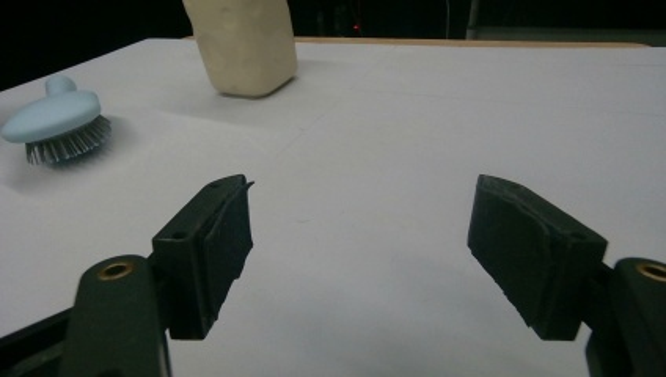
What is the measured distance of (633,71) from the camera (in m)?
0.308

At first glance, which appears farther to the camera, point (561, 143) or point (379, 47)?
point (379, 47)

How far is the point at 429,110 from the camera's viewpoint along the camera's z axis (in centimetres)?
29.0

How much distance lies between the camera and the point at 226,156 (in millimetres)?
269

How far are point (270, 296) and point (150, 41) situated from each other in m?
0.660

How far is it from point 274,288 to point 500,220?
114mm

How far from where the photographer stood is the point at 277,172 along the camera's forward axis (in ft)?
0.800

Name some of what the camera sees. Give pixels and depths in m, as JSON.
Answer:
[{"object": "hairbrush", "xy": [55, 118], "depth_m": 0.256}]

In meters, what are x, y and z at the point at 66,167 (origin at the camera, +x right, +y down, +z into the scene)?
(-0.225, -0.018, 0.287)

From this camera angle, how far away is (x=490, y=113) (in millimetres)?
275

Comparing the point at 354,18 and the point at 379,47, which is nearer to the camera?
the point at 379,47

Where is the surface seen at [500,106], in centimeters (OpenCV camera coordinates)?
(14.0, -6.9, 28.4)

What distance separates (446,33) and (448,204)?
1.543 meters

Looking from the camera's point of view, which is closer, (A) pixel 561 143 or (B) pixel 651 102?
(A) pixel 561 143

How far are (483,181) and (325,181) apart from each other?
14.2cm

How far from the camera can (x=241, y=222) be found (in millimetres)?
92

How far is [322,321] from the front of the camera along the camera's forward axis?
0.149m

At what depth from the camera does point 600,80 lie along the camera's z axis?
30.0 cm
